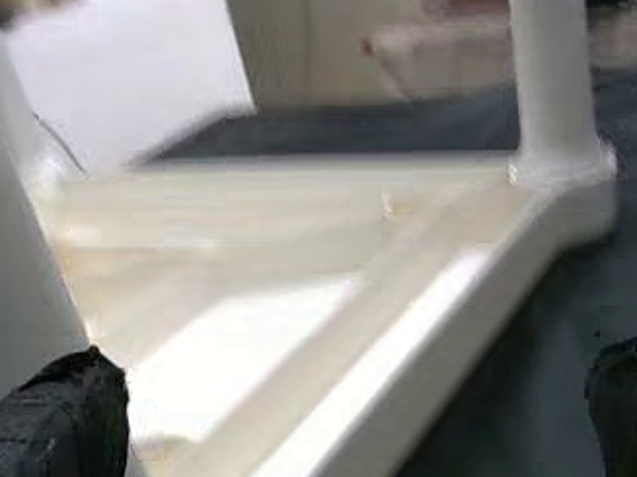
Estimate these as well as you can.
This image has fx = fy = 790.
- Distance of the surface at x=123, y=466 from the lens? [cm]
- 10.1 cm
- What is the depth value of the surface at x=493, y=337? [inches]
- 13.3 in
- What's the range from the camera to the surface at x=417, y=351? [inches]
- 11.6 in
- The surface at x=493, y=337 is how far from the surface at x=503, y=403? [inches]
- 2.0 in
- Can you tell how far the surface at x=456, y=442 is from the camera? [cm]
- 27.5 cm
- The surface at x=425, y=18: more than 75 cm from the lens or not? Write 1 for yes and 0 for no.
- 1
